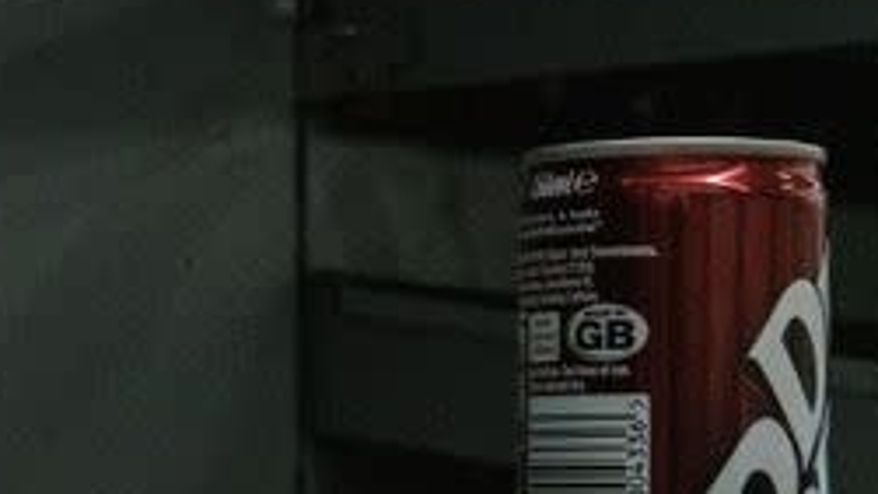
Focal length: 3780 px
**Question:** The can's top seen at (676, 148) and the red drink can seen at (673, 397): distance?
**Answer:** 1.7 inches

**Question:** Give me a length estimate for the can's top.
**Answer:** 2.0 inches

